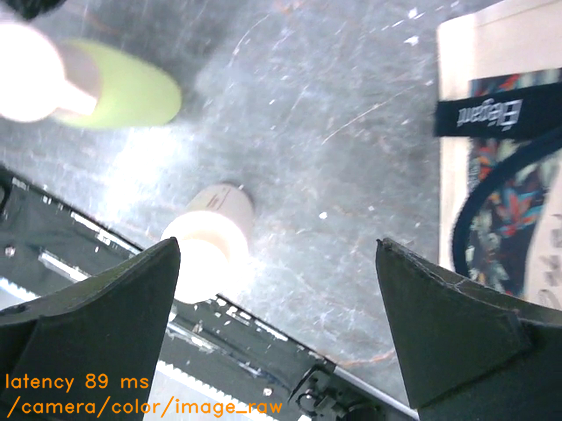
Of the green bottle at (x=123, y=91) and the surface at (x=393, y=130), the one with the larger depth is the surface at (x=393, y=130).
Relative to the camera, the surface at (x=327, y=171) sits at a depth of 0.377 m.
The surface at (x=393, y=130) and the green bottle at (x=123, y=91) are 0.266 m apart.
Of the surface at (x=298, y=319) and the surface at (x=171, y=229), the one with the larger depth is the surface at (x=298, y=319).
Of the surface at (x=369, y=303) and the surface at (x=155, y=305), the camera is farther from the surface at (x=369, y=303).
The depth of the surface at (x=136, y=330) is 0.107 m.
